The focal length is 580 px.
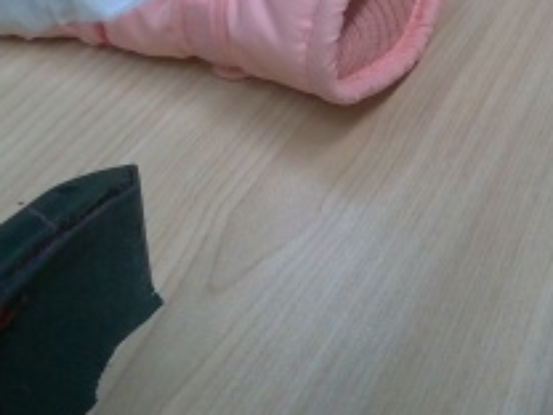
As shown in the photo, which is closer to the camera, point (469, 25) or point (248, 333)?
point (248, 333)

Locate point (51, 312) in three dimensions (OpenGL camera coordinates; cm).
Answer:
(-2.6, -1.2, -7.3)

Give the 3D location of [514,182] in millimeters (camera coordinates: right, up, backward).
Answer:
(64, 7, -148)

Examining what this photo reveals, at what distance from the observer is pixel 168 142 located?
0.605ft

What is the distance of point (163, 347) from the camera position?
14.0cm

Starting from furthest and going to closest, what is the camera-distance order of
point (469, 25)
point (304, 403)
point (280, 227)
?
1. point (469, 25)
2. point (280, 227)
3. point (304, 403)

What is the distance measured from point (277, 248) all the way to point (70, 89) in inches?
4.24

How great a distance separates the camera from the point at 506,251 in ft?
0.45

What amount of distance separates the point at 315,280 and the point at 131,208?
64 mm

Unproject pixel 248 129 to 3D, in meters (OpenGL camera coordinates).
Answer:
(-0.008, 0.025, -0.182)

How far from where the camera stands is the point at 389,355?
0.416 feet

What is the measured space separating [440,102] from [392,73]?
0.059 feet

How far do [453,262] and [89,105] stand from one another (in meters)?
0.13

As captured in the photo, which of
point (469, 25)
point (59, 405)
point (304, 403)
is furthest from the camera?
point (469, 25)

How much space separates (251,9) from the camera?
16.3cm

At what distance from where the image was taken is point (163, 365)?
0.14 metres

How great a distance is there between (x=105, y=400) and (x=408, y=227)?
81 mm

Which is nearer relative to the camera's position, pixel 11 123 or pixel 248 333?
pixel 248 333

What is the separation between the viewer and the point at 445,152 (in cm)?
16.0

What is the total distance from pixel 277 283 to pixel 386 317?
2.9 centimetres

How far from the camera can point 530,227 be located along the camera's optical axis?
0.14 metres

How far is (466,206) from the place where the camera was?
14.7cm

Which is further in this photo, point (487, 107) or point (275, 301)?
point (487, 107)
